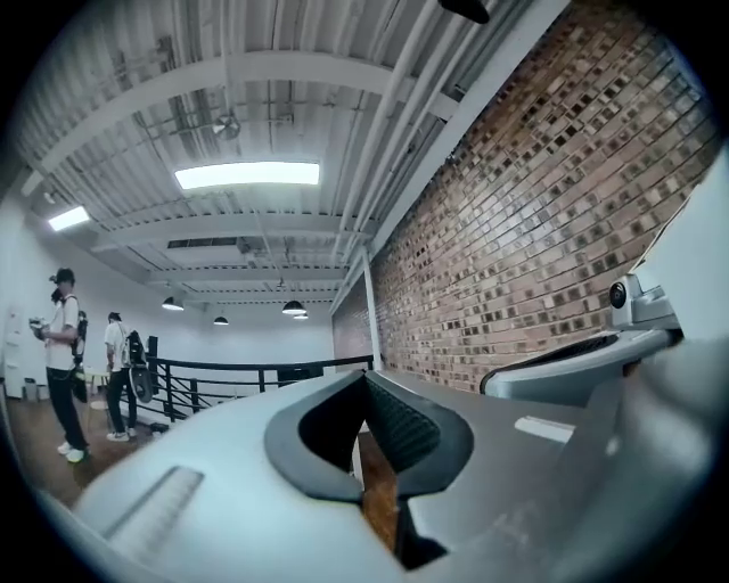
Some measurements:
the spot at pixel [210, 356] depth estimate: 4.40 m
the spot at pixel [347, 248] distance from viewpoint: 2.67 m
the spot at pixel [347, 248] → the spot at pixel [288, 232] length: 0.92 m
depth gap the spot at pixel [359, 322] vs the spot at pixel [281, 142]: 2.10 m
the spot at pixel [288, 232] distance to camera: 2.21 m
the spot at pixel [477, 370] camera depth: 0.91 m
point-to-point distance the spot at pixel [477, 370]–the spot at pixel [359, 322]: 2.61 m
